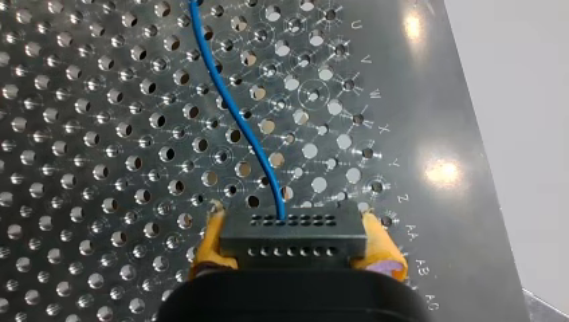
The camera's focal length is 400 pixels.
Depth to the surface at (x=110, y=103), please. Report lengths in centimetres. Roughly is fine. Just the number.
23

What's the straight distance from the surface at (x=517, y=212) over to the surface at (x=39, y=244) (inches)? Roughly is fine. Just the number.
11

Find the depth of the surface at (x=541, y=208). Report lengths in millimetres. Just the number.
225

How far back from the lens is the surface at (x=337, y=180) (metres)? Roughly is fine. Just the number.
0.23

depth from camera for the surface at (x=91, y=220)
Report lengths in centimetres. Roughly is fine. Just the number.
24

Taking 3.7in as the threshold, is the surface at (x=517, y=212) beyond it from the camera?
yes

